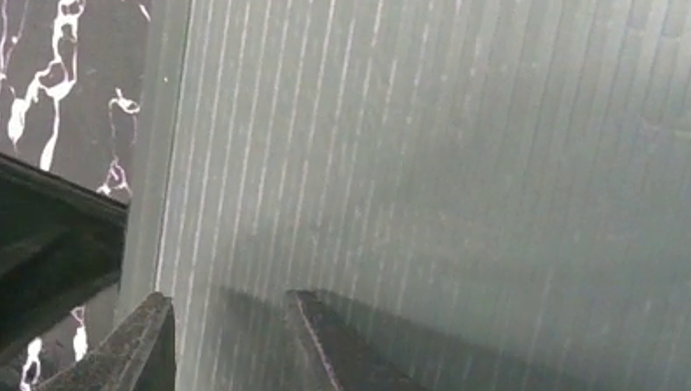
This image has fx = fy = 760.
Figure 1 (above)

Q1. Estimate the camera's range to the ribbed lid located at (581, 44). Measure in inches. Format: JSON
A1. {"value_in": 4.8}

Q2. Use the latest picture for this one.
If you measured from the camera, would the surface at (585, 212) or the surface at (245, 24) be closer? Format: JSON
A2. {"value": "surface at (585, 212)"}

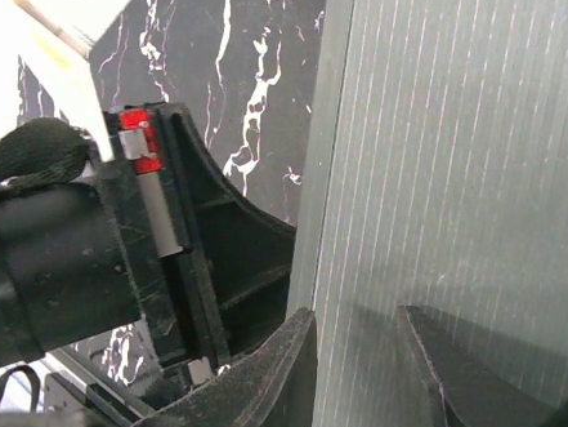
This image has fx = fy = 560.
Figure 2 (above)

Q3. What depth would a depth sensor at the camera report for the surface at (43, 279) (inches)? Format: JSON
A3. {"value_in": 7.4}

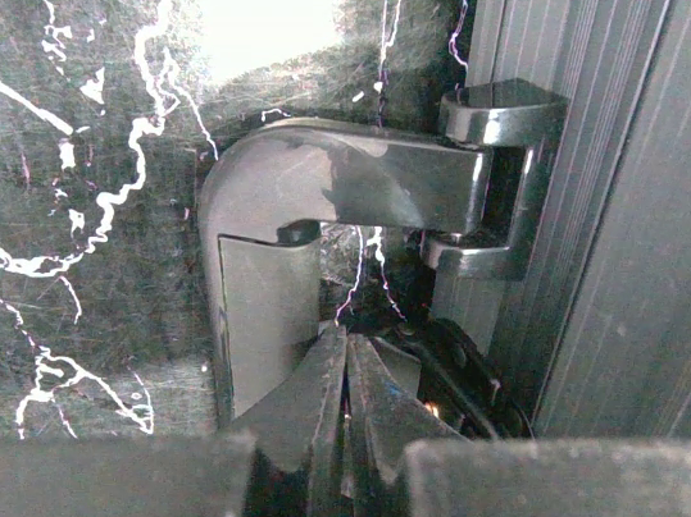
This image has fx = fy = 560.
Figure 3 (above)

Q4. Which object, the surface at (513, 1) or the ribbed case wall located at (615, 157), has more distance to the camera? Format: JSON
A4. {"value": "surface at (513, 1)"}

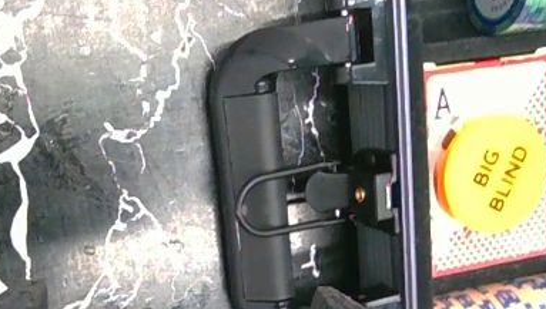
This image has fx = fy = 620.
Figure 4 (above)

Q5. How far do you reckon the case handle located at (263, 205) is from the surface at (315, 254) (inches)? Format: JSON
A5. {"value_in": 1.9}

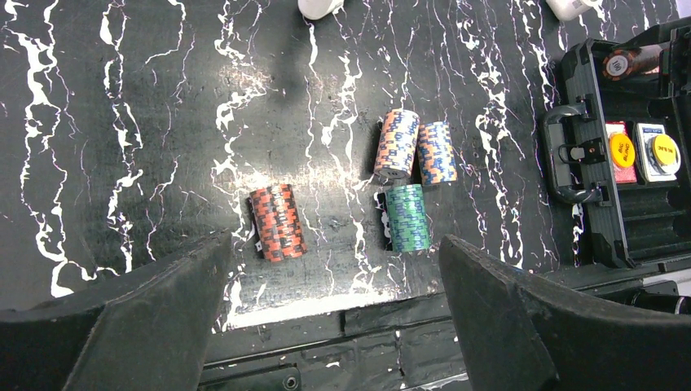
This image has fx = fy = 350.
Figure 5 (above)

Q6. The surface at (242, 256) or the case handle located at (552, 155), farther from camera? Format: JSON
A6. {"value": "case handle located at (552, 155)"}

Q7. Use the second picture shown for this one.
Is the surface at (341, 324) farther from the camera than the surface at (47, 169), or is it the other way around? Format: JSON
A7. {"value": "surface at (47, 169)"}

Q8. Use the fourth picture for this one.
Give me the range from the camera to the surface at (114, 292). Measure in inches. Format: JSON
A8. {"value_in": 10.2}

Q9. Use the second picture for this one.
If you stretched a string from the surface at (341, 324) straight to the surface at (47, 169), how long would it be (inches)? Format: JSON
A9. {"value_in": 4.3}

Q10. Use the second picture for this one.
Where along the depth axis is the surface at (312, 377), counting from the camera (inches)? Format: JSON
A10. {"value_in": 5.1}

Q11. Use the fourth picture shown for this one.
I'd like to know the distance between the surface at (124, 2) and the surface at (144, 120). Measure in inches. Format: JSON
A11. {"value_in": 1.9}

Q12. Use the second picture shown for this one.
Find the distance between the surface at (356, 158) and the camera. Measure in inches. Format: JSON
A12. {"value_in": 6.3}

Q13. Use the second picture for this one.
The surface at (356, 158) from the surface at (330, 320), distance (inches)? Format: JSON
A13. {"value_in": 2.0}

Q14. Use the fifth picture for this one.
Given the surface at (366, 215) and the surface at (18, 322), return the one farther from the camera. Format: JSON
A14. {"value": "surface at (366, 215)"}

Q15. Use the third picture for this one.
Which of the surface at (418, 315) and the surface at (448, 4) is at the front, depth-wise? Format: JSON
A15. {"value": "surface at (448, 4)"}

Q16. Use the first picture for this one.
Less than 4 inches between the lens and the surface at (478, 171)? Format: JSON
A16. {"value": false}

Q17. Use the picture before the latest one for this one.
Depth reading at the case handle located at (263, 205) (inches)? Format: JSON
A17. {"value_in": 10.1}

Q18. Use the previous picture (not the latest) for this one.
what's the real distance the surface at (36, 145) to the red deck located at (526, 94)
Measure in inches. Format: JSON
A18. {"value_in": 8.2}

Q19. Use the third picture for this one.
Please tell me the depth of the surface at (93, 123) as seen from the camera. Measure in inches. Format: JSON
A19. {"value_in": 4.5}

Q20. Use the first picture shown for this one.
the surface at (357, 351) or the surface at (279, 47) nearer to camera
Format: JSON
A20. {"value": "surface at (357, 351)"}

